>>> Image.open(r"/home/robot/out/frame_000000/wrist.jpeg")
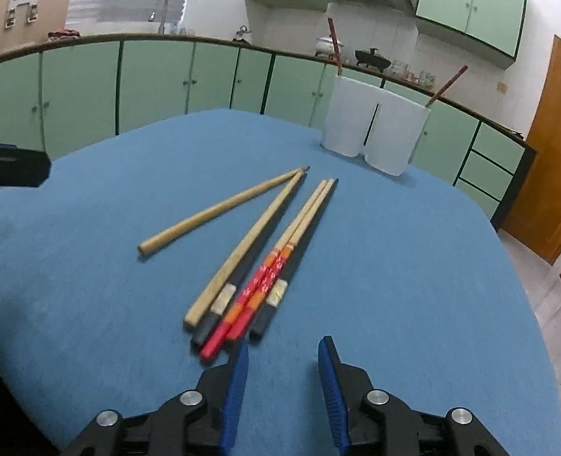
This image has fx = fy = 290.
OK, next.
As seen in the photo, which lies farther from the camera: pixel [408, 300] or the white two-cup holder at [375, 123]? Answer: The white two-cup holder at [375, 123]
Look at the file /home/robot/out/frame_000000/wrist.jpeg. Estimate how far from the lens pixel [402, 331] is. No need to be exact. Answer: Roughly 0.15 metres
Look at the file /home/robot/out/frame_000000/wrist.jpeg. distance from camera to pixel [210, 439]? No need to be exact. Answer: Roughly 0.06 metres
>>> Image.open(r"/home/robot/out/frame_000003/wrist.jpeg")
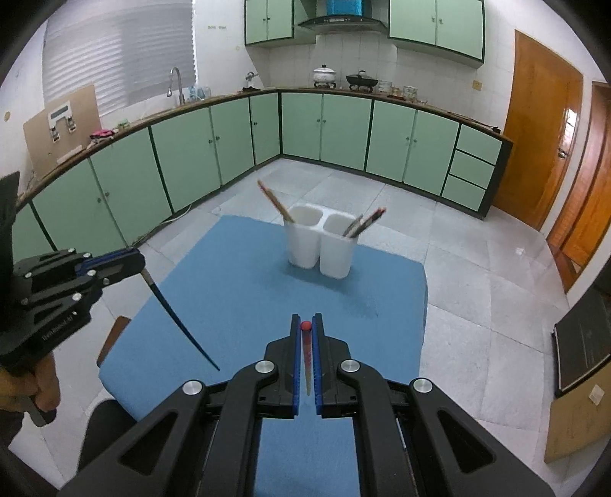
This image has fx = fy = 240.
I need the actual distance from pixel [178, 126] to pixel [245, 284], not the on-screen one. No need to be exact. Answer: Roughly 1.39 metres
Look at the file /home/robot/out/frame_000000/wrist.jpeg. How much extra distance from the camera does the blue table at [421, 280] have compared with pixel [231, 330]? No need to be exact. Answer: Roughly 0.07 metres
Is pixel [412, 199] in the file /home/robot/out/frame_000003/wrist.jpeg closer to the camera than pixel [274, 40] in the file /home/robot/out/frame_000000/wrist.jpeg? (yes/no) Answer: Yes
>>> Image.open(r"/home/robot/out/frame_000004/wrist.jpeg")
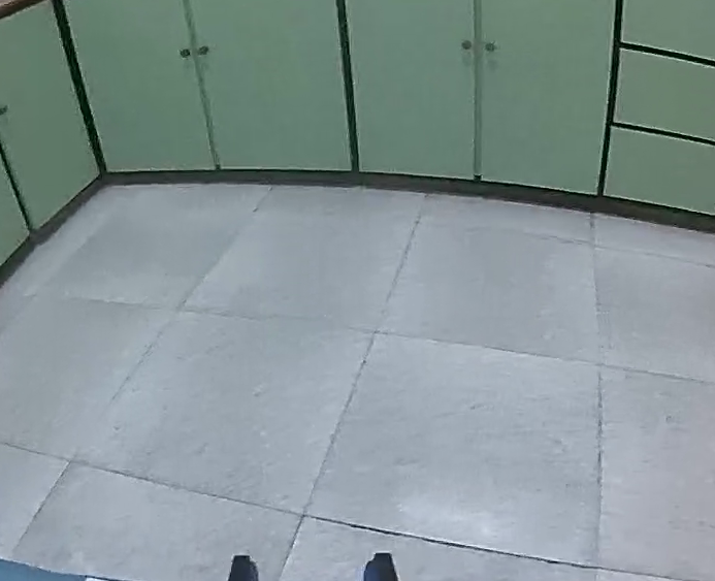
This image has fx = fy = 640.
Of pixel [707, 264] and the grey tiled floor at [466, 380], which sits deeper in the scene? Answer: Pixel [707, 264]
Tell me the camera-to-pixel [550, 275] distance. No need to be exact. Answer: Roughly 1.54 metres
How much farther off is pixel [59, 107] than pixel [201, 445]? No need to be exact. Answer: Roughly 0.73 metres
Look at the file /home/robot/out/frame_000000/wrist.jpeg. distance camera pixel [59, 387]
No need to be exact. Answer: Roughly 0.08 metres
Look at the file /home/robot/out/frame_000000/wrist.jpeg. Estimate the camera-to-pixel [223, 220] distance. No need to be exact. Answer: Roughly 0.21 metres
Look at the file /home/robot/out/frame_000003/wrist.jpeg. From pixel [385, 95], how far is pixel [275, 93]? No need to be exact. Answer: Roughly 1.04 metres
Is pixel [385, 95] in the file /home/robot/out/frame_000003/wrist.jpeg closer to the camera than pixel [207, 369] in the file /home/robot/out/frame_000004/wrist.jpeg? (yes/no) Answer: No
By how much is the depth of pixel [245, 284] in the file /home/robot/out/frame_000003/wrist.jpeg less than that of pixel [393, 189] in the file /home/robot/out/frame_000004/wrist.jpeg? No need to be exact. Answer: 1.45 metres
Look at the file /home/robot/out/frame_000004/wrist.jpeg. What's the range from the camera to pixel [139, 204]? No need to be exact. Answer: Roughly 2.03 metres
